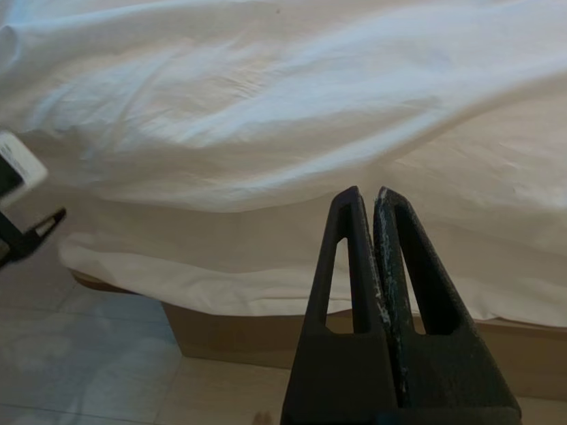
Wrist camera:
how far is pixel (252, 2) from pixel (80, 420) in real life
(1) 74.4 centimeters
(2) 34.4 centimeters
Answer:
1
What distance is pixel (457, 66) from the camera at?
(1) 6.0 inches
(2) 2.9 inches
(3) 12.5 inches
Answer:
3
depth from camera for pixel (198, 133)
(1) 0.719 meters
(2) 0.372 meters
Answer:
2
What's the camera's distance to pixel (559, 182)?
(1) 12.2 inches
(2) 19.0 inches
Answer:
1
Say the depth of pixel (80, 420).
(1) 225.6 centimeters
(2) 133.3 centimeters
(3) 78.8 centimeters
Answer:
3
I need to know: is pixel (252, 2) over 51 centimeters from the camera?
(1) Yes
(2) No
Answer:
2
